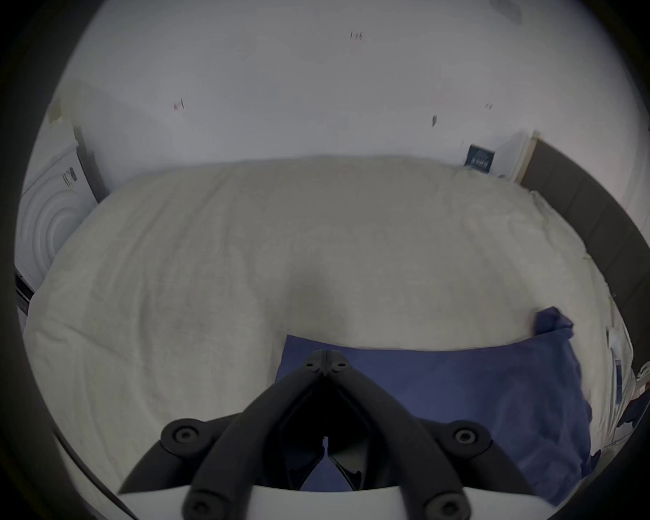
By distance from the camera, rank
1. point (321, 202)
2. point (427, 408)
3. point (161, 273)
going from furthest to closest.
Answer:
point (321, 202)
point (161, 273)
point (427, 408)

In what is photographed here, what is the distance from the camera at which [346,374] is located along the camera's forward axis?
8.1 centimetres

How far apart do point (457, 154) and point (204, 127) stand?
1.04m

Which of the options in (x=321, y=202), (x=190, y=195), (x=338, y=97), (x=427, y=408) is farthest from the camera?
(x=338, y=97)

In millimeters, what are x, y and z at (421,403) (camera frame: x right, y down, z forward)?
(101, 150, 163)

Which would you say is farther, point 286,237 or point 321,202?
point 321,202

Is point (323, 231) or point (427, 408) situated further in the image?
point (323, 231)

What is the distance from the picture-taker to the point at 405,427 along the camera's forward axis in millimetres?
46

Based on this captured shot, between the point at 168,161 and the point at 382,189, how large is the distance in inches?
33.57

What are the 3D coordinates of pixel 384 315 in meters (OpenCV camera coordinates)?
(0.076, 0.070, 0.245)

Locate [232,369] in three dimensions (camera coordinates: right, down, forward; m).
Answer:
(-0.103, 0.121, 0.191)

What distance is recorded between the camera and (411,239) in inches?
13.60

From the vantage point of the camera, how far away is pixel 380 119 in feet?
2.02

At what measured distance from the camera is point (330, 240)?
0.34 meters

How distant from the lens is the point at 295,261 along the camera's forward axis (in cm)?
30.4

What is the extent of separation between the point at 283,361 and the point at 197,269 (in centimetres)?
20.4

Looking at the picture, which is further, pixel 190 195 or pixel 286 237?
pixel 190 195

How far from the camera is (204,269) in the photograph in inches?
11.26

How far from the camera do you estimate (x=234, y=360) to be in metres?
0.20

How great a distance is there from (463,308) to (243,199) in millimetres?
481

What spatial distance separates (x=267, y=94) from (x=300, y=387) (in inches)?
30.99

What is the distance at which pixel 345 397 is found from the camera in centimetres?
7.0

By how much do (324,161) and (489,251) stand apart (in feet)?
1.74
